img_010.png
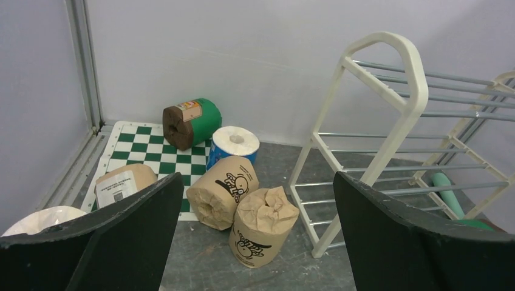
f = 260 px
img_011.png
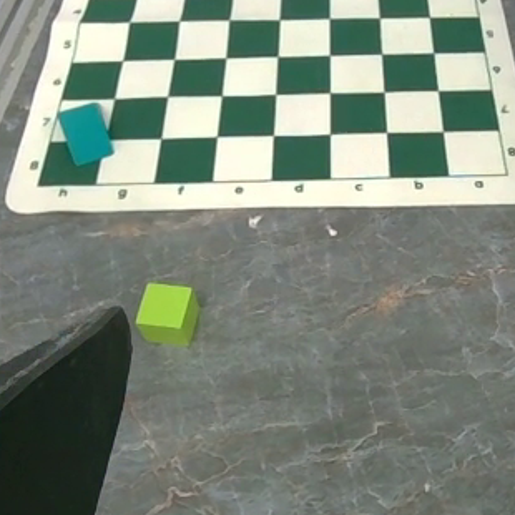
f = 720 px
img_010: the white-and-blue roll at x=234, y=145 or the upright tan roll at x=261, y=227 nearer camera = the upright tan roll
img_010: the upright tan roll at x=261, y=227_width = 99 millimeters
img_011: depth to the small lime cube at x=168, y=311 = 378 millimeters
